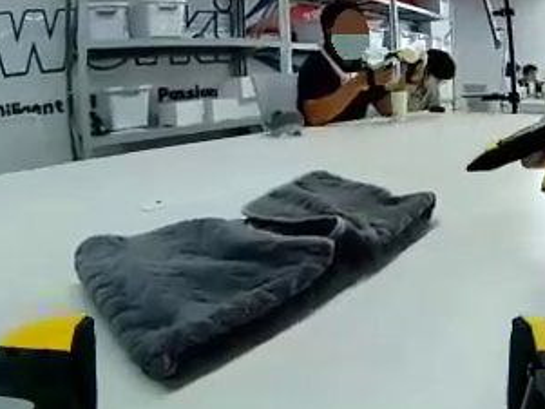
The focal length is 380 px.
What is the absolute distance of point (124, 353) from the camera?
0.772 feet

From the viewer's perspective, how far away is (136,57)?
2.62 metres

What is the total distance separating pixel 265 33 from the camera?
3.25 m

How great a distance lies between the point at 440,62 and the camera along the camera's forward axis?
2.19 metres

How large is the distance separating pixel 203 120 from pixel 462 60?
5.02 m

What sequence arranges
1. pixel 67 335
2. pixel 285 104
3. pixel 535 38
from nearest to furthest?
pixel 67 335 < pixel 285 104 < pixel 535 38

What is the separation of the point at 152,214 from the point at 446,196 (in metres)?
0.42

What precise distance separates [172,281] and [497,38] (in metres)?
2.22

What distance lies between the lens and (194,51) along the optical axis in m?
2.90

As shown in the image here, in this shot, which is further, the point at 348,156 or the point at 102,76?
the point at 102,76

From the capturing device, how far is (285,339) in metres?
0.25

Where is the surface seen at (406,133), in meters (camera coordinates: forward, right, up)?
(1.173, 0.434, 0.227)

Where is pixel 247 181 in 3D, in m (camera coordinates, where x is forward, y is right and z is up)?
(0.682, -0.046, 0.040)

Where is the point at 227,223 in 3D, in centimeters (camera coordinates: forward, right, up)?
(36.2, -4.3, -1.8)

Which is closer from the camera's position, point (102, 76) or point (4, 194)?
point (4, 194)

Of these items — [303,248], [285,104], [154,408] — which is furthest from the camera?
[285,104]

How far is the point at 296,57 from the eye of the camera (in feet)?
10.91

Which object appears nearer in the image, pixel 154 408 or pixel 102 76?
pixel 154 408

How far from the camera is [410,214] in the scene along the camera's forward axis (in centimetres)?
38.2

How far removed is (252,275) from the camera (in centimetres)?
27.5

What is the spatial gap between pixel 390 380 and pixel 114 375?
0.551 feet

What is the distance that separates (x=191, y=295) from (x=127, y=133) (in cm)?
209.8

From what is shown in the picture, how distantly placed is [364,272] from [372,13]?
438.3 cm
